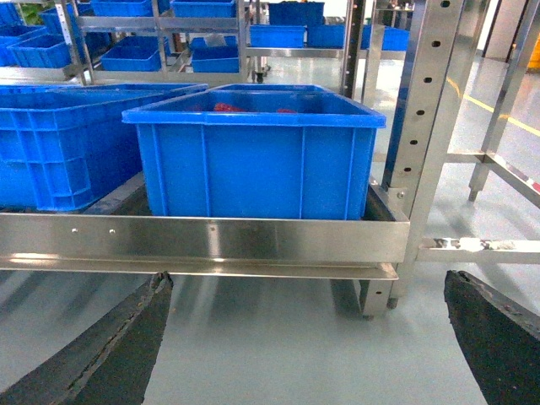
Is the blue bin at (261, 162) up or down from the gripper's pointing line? down
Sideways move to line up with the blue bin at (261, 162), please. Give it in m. left: 0.033
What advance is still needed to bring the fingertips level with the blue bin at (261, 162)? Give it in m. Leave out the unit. 0.362
